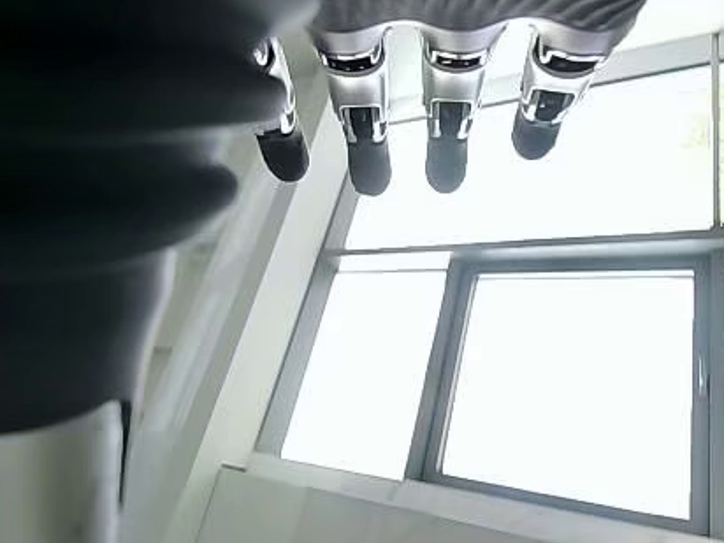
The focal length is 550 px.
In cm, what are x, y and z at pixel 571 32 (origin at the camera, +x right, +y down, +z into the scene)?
(3.7, -4.2, 9.5)

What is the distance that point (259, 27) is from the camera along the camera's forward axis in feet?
0.200

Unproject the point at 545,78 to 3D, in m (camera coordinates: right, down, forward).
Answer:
(0.046, -0.048, 0.133)

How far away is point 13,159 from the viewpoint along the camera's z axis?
0.171 feet

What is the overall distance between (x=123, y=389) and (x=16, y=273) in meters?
0.019

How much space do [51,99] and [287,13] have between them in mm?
27

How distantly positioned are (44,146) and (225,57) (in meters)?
0.020

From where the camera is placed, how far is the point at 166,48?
0.055 m

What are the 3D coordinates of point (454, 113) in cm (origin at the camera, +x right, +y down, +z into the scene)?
(2.6, -4.3, 15.0)

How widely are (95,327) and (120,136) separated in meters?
0.021

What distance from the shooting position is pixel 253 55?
0.209ft

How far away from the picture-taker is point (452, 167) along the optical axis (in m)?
0.172

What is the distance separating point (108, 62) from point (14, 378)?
3.3 cm

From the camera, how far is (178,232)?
0.064 m

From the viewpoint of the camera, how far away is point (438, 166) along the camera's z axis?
173mm

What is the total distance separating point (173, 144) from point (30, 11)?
0.64 inches

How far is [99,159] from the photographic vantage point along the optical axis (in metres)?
0.056

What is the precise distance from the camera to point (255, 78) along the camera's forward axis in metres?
0.065
